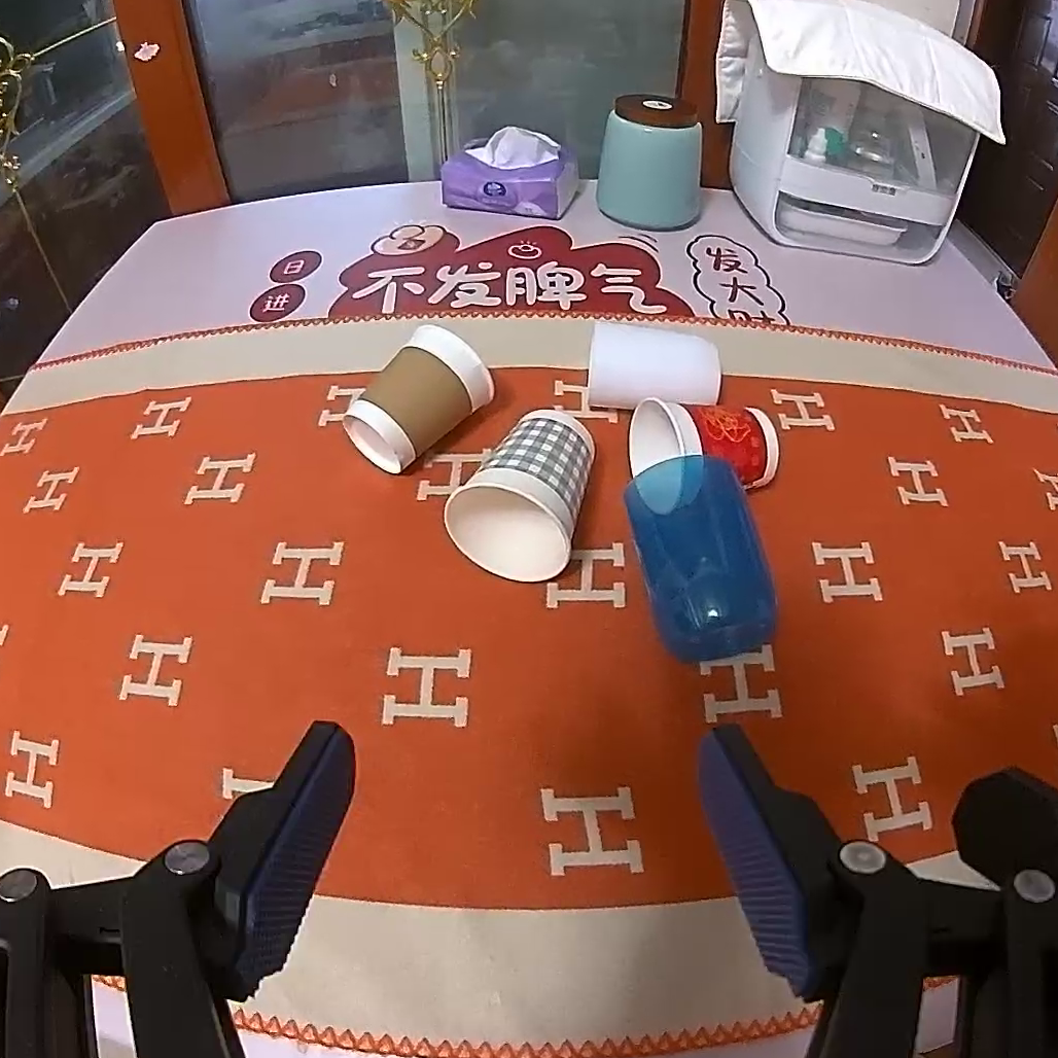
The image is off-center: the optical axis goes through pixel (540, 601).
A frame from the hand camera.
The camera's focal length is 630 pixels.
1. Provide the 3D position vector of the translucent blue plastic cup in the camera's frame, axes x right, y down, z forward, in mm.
(93, -2, 333)
